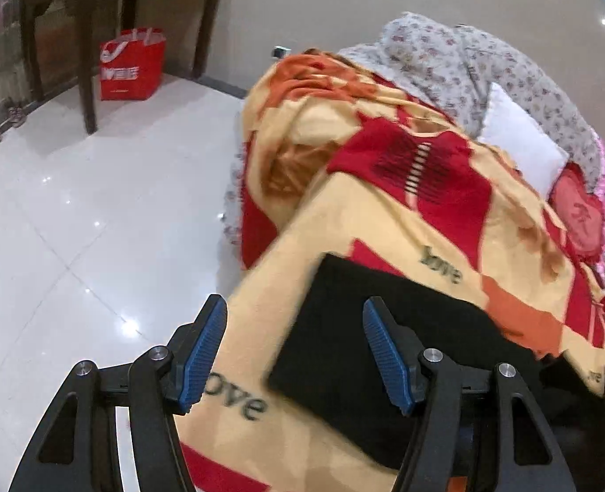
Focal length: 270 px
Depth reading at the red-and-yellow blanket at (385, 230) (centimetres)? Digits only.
28.7
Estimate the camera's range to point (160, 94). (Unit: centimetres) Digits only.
116.6
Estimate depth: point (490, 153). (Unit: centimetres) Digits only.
41.5
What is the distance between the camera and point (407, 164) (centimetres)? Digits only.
33.8
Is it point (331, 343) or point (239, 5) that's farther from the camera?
point (239, 5)
